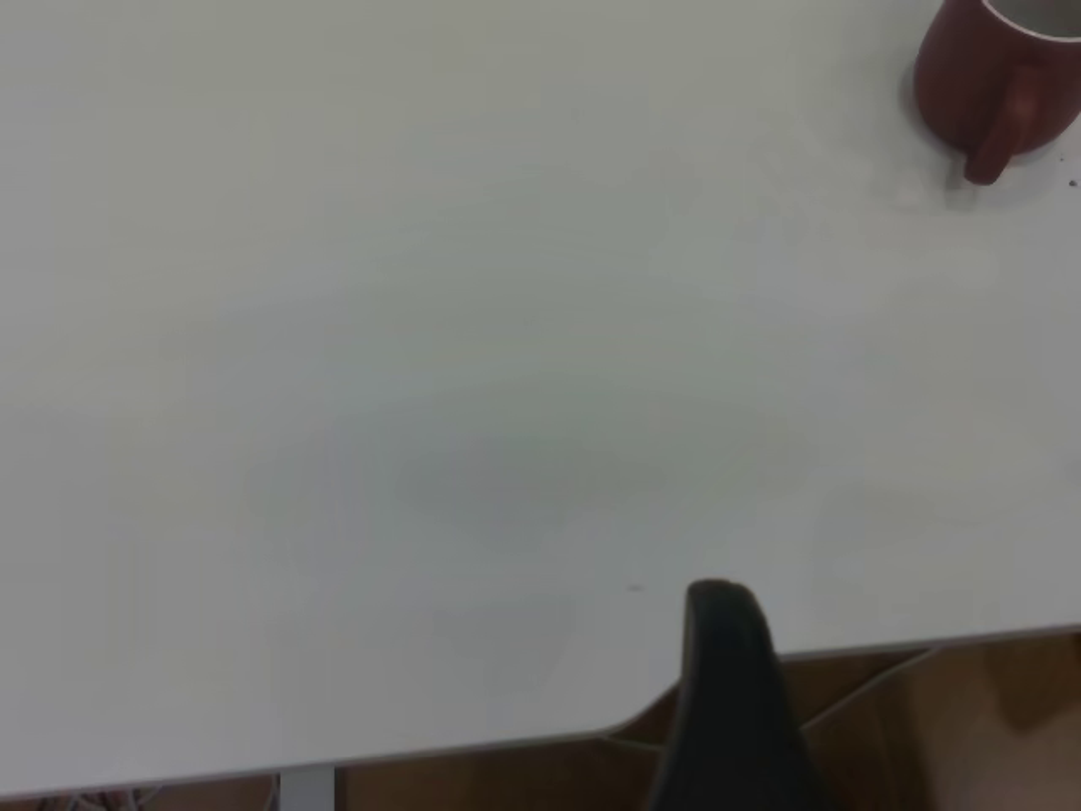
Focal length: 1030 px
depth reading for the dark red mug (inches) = 20.7
